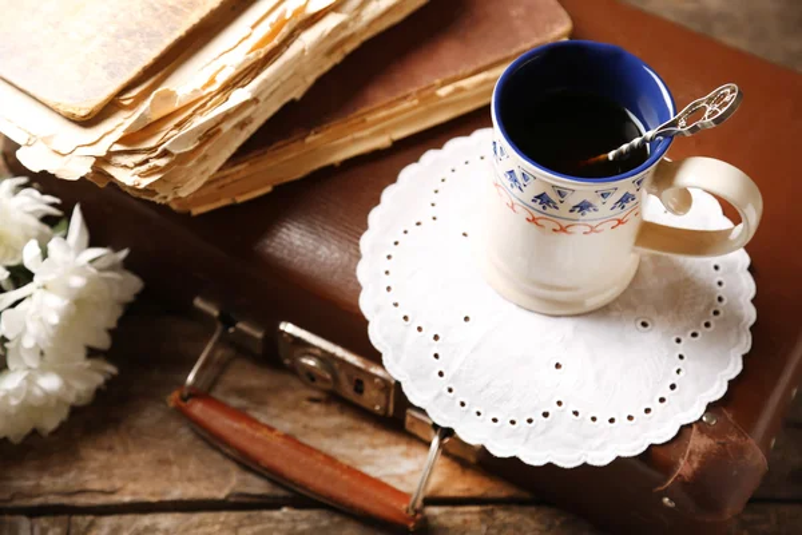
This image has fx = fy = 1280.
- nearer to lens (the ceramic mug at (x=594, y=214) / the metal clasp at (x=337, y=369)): ceramic mug
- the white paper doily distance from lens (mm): 568
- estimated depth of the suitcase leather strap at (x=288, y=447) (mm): 629
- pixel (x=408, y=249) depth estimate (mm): 591
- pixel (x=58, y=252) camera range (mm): 603
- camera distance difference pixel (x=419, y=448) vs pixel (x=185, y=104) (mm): 107
